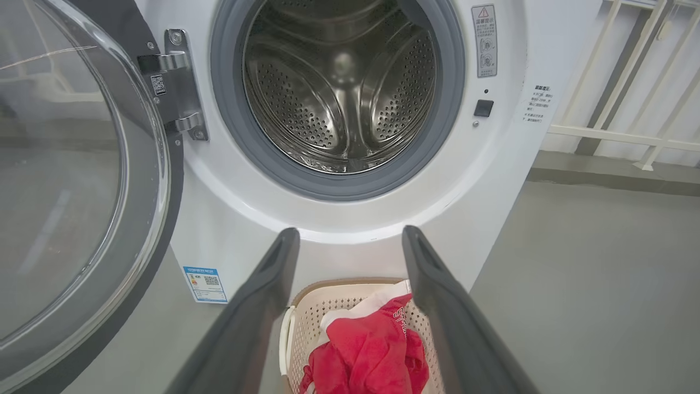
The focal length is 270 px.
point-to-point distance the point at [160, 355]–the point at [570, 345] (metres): 0.836
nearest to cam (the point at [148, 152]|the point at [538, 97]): point at [148, 152]
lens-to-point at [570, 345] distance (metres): 0.549
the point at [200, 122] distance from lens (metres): 0.373
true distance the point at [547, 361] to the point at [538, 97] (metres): 0.525
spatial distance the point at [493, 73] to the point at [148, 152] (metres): 0.401
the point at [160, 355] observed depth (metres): 0.490
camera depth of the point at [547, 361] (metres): 0.516
